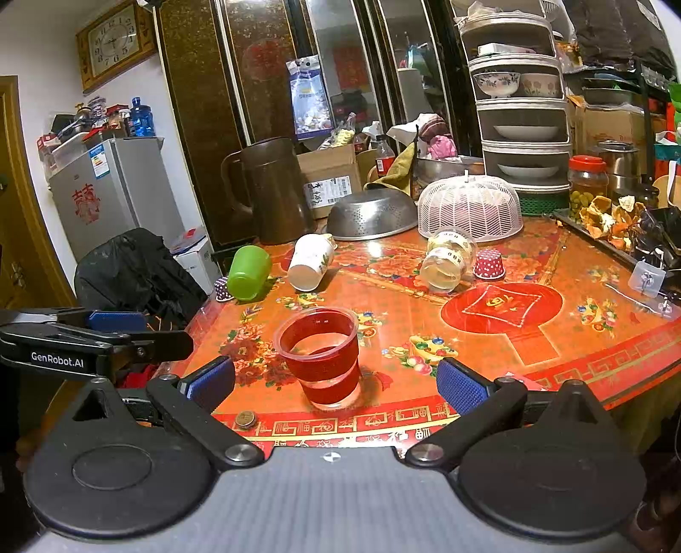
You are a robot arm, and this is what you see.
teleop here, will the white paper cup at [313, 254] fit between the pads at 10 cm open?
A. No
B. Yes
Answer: B
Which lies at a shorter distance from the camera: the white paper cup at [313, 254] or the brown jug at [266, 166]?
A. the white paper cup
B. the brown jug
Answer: A
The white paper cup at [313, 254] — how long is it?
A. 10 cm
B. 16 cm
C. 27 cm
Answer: A
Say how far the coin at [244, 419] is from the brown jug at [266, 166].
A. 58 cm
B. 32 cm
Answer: A
